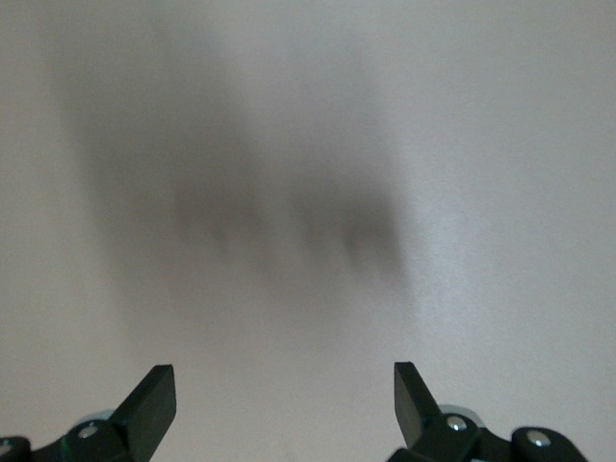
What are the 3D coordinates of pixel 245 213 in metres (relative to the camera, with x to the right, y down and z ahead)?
(-0.049, -0.015, 0.284)

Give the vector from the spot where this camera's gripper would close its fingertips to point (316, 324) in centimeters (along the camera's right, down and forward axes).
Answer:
(1.5, 0.8, 11.1)

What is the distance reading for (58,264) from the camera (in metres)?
0.31

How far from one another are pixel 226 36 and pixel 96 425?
0.27 meters

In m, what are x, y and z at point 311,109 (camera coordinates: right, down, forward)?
(0.001, -0.089, 0.270)

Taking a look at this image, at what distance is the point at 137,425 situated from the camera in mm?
117

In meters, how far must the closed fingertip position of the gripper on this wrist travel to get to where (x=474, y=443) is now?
0.09

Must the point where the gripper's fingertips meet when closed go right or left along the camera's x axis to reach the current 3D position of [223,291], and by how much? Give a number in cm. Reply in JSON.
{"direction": "left", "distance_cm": 5.6}

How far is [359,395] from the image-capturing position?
272 millimetres

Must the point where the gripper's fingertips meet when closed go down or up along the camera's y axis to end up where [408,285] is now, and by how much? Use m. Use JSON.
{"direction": "up", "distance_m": 0.022}

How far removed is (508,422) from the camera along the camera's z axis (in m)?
0.26

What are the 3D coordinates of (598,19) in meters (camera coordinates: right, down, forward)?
(0.180, -0.133, 0.232)

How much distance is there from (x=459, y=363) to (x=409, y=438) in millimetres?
152

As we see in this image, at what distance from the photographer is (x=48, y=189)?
31.1 cm

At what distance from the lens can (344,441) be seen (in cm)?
27.6

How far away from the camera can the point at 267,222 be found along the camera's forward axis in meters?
0.28

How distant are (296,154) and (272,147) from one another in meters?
0.02

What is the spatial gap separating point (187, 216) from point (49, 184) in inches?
5.01

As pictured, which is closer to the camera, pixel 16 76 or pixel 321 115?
pixel 321 115

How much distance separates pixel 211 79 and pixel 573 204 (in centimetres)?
26.8

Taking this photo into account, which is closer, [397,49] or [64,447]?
[64,447]

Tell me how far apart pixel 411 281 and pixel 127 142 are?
24.6 cm

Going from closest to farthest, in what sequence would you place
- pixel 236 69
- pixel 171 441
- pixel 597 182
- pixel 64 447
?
pixel 64 447 < pixel 597 182 < pixel 236 69 < pixel 171 441

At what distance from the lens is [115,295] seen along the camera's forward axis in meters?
0.31

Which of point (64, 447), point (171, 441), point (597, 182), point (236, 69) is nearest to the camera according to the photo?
point (64, 447)

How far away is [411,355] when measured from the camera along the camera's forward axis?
264 millimetres

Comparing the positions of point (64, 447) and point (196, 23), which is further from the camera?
point (196, 23)
